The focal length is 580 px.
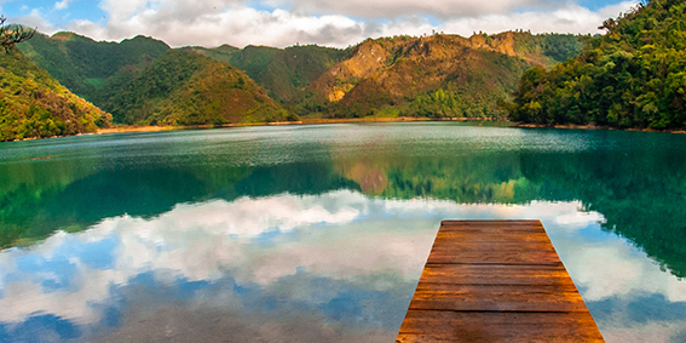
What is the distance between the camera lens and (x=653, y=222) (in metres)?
17.6

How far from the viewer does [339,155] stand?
165 feet

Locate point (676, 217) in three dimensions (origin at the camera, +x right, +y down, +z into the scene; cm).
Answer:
(1133, 156, 1830)

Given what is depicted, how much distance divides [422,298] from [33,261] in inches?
525

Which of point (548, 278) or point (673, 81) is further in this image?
point (673, 81)

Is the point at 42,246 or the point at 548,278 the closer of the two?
the point at 548,278

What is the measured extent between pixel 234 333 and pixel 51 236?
1242 centimetres

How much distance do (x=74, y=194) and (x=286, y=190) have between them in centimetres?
1093

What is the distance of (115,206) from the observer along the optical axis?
26.1 metres

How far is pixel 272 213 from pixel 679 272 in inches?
552

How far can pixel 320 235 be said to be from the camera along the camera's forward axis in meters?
17.5

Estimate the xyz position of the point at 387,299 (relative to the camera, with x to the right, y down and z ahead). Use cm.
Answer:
(91, 245, 1099)

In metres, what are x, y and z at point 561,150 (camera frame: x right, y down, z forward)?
(18.56, -1.68, 46.99)

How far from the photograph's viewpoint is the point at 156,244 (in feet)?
57.1

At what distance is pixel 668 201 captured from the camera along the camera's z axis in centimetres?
2152

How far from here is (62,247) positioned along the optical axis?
17809mm

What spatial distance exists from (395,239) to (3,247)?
11.3m

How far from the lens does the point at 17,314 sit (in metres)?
11.6

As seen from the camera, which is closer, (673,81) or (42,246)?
(42,246)

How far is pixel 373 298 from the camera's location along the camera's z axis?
11.1 meters

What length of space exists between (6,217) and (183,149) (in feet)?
149

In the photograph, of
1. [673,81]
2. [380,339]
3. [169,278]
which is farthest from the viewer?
[673,81]

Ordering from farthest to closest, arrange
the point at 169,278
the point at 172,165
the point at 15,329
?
1. the point at 172,165
2. the point at 169,278
3. the point at 15,329
